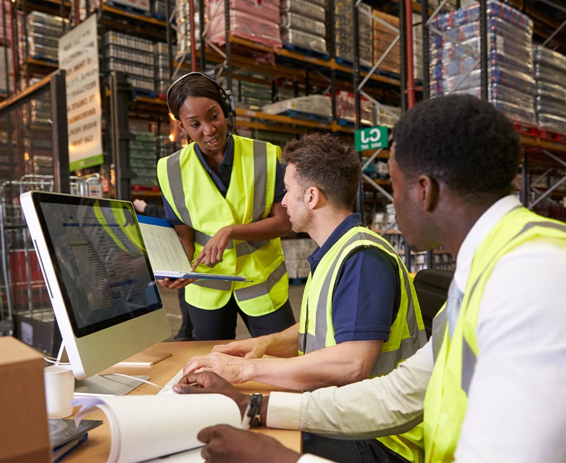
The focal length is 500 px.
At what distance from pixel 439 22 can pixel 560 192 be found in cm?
622

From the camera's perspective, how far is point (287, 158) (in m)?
1.63

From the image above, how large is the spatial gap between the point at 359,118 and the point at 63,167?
9.07 ft

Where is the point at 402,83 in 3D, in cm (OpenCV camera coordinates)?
(102, -126, 421)

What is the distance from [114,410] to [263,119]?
5.21m

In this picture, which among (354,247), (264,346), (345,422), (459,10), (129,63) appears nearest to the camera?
(345,422)

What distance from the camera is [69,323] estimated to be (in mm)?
1128

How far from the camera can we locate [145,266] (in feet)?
5.19

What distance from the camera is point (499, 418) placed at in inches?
24.8

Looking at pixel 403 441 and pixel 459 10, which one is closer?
pixel 403 441

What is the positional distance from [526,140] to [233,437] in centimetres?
502

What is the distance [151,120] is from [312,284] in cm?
712

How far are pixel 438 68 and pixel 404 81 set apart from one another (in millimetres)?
614

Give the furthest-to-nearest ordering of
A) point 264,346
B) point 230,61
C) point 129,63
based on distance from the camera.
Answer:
1. point 129,63
2. point 230,61
3. point 264,346

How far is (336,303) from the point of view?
128cm

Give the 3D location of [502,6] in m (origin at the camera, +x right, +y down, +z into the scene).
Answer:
(1.94, -1.99, 4.39)

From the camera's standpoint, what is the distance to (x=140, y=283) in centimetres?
152

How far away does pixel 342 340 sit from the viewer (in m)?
1.22

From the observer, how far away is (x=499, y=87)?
14.4 feet

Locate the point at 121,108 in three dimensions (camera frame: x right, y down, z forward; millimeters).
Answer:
(-1166, -891, 3582)

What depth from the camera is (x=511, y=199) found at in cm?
83

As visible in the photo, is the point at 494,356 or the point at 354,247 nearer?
the point at 494,356

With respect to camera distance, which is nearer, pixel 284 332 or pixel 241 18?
pixel 284 332
